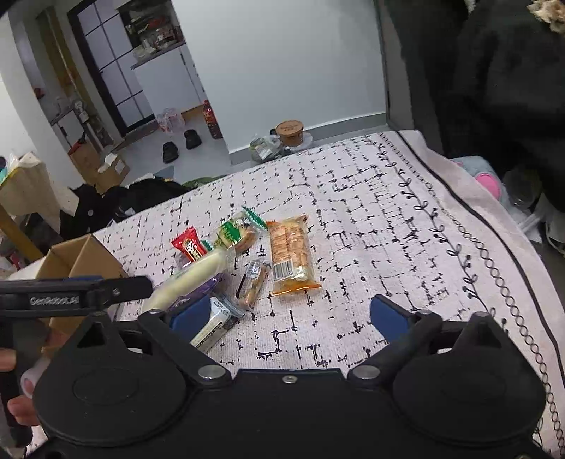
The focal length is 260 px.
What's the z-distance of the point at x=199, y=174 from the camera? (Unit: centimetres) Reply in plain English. 146.3 cm or so.
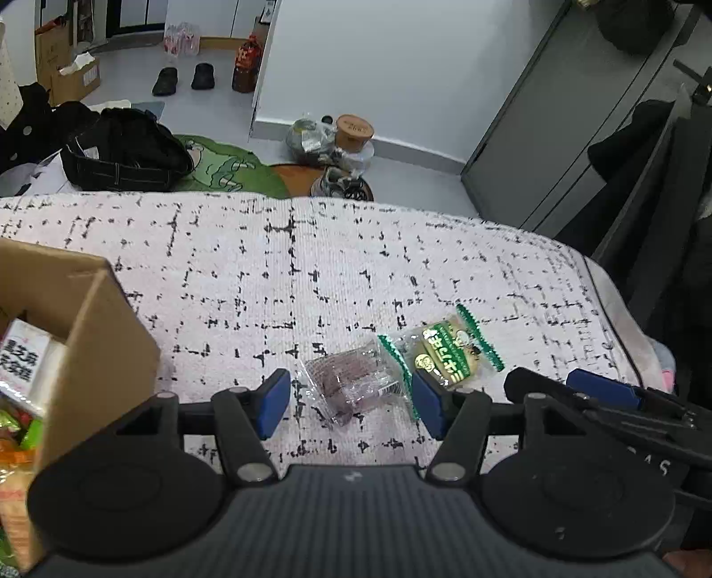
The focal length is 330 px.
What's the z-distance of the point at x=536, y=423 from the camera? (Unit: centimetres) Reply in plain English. 7.3 cm or so.
